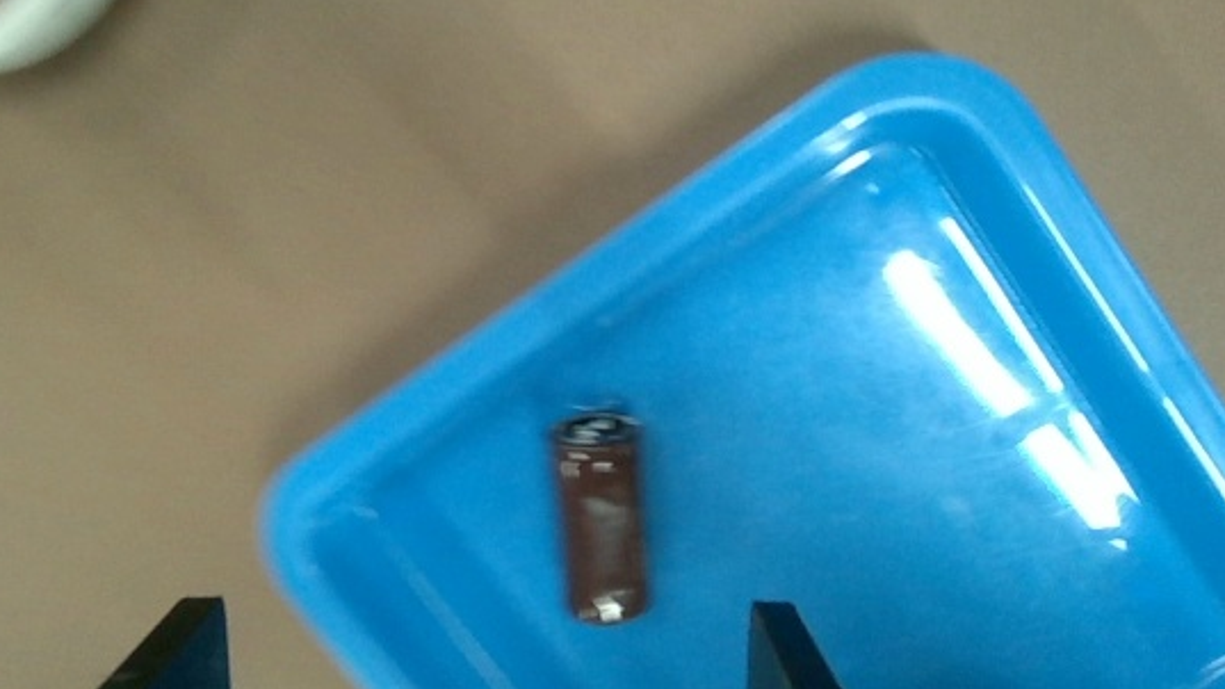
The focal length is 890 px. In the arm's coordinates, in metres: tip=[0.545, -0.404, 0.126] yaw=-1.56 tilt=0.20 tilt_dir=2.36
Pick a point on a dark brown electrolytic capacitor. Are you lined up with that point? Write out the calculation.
Dark brown electrolytic capacitor: at (594, 448)
Where the gripper would land: (561, 440)
Offset right in the picture ≈ 0.010 m
Offset up in the picture ≈ -0.001 m
Picture right, in the arm's axes = (cos(yaw), sin(yaw)) = (cos(-1.56), sin(-1.56)) = (0.011, -1.000)
Picture up, in the arm's axes = (-sin(yaw), cos(yaw)) = (1.000, 0.011)
Move = offset right × picture right + offset up × picture up = 0.010 × (0.011, -1.000) + (-0.001) × (1.000, 0.011) = (-0.001, -0.010) m
New position = tip + move = (0.545, -0.404) + (-0.001, -0.010) = (0.544, -0.414) m
Distance to move = √((-0.001)² + (-0.010)²) = 0.010 m
Lined up (within 0.02 m)? 0.010 < 0.02, so yes
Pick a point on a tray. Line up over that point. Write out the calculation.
Tray: at (934, 425)
Where the gripper would land: (561, 440)
Offset right in the picture ≈ 0.113 m
Offset up in the picture ≈ 0.001 m
Picture right, in the arm's axes = (cos(yaw), sin(yaw)) = (cos(-1.56), sin(-1.56)) = (0.011, -1.000)
Picture up, in the arm's axes = (-sin(yaw), cos(yaw)) = (1.000, 0.011)
Move = offset right × picture right + offset up × picture up = 0.113 × (0.011, -1.000) + 0.001 × (1.000, 0.011) = (0.002, -0.113) m
New position = tip + move = (0.545, -0.404) + (0.002, -0.113) = (0.547, -0.517) m
Distance to move = √(0.002² + (-0.113)²) = 0.113 m
Lined up to begin with (within 0.02 m)? 0.113 ≥ 0.02, so no
